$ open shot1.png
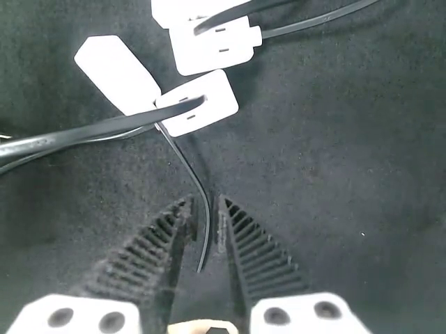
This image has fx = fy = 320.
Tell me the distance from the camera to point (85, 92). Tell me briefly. 0.221 m, roughly.
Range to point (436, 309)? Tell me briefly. 0.253 m or so.
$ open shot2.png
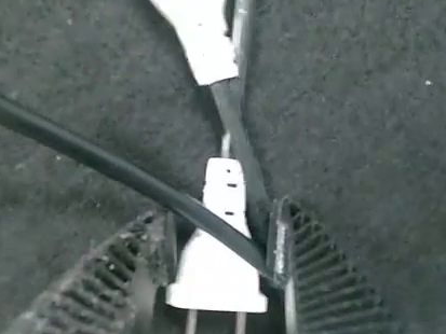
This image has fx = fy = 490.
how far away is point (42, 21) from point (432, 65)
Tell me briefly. Somewhere around 0.112 m.
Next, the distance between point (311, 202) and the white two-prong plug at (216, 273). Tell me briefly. About 0.038 m, straight-line.
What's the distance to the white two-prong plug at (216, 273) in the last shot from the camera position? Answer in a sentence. The white two-prong plug at (216, 273) in the last shot sits about 0.121 m away.
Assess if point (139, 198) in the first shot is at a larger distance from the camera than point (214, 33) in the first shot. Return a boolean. True
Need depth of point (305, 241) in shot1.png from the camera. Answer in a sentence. The camera is 0.242 m from point (305, 241) in shot1.png.
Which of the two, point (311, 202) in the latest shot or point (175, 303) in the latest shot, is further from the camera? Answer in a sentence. Point (311, 202) in the latest shot lies farther out.
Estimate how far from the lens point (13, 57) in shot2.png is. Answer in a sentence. That's 0.129 m.
